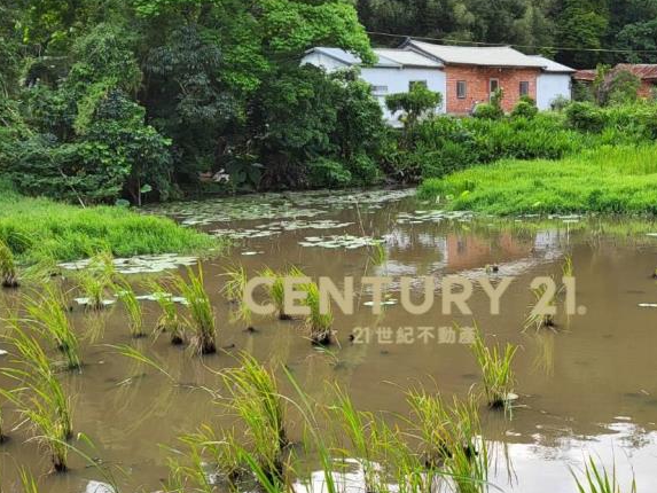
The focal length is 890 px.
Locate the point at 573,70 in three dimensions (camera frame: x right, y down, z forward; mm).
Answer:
(9670, -6937, 34648)

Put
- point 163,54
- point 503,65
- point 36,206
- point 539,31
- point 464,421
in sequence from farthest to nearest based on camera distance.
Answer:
point 539,31
point 503,65
point 163,54
point 36,206
point 464,421

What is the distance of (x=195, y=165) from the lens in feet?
57.7

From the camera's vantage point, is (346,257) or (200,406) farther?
(346,257)

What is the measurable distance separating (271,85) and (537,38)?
23.5m

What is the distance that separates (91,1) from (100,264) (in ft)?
38.0

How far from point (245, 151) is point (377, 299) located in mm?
11824

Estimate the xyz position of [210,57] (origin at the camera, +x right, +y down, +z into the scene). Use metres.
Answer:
(-2.12, -3.43, 16.74)

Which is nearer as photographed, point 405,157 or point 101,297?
point 101,297

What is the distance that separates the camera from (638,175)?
15.3m

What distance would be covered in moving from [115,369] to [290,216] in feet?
29.4

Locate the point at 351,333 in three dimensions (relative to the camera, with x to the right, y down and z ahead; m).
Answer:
(0.16, 0.61, 6.24)

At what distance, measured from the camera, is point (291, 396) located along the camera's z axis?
481 cm

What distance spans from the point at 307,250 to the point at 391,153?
10139 mm

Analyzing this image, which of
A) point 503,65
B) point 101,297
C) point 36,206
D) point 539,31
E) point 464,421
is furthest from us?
point 539,31

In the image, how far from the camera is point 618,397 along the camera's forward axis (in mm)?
4514

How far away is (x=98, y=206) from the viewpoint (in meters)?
12.7

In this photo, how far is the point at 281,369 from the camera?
5.30 metres

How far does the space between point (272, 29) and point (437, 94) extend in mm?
7118

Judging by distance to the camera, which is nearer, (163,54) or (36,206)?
(36,206)

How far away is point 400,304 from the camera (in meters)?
7.21

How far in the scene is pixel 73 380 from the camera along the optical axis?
5.29 meters

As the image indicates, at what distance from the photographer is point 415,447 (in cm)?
395
